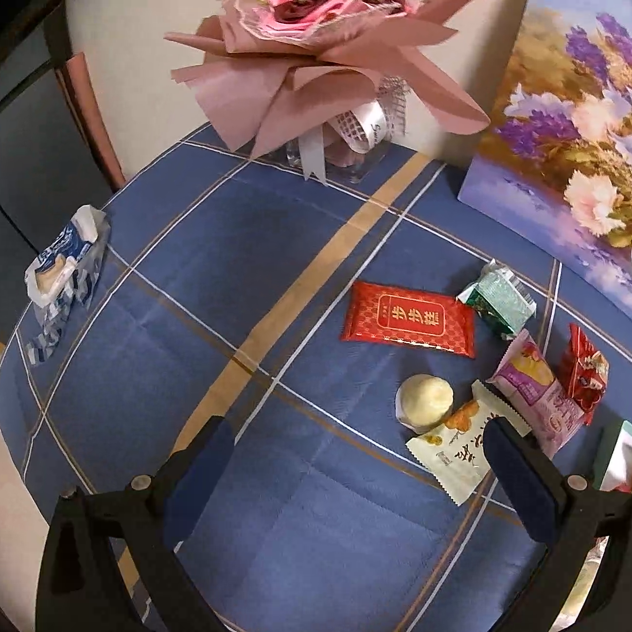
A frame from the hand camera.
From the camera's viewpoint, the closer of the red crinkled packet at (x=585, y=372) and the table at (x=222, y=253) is the red crinkled packet.
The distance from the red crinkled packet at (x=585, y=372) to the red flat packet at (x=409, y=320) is 17 centimetres.
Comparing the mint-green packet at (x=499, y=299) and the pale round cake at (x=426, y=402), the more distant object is the mint-green packet.
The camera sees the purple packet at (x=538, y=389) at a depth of 21 centimetres.
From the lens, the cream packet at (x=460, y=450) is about 20 centimetres away.
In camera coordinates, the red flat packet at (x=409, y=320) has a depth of 26 centimetres.
